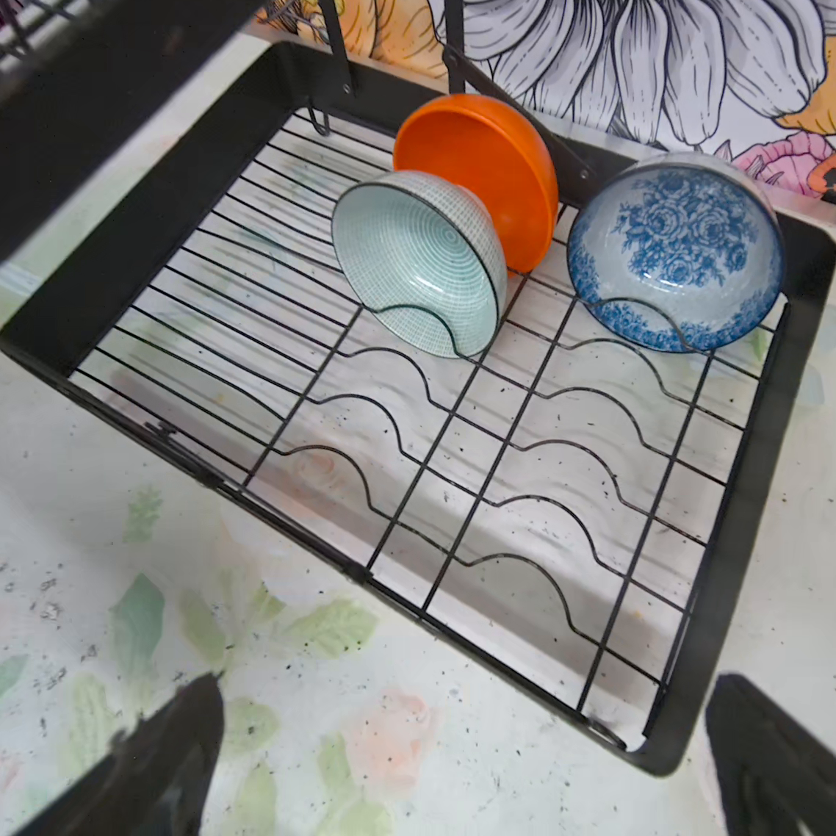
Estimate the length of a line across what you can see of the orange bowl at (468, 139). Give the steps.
Actual span ≈ 9.7 cm
Edge pixels: (419, 108), (554, 224)
Span in pixels = √((554 - 419)² + (224 - 108)²) = 178 px
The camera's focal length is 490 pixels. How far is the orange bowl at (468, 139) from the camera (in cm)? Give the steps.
Distance from the camera = focal length · actual span / span in pixels = 490 · 9.7 / 178 = 26.7 cm
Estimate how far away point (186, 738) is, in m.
0.072
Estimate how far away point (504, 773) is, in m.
0.255
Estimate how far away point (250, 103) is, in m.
0.367
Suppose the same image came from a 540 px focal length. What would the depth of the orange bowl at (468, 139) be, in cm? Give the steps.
Distance from the camera = focal length · actual span / span in pixels = 540 · 9.7 / 178 = 29.4 cm
